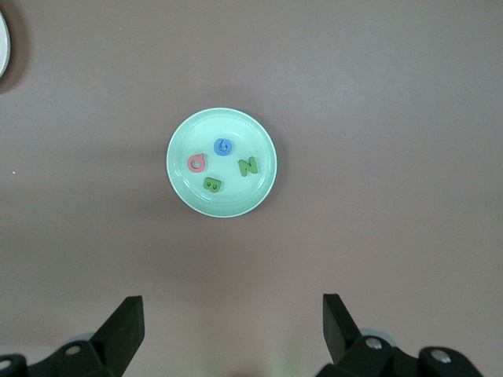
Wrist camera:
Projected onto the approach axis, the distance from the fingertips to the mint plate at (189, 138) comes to 403 millimeters.
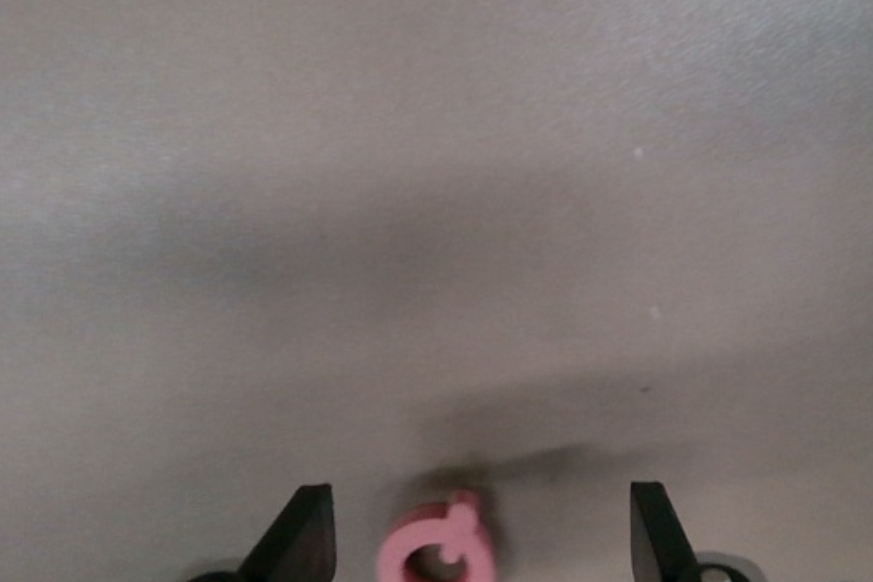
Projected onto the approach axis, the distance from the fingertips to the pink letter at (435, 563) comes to 18 millimeters.
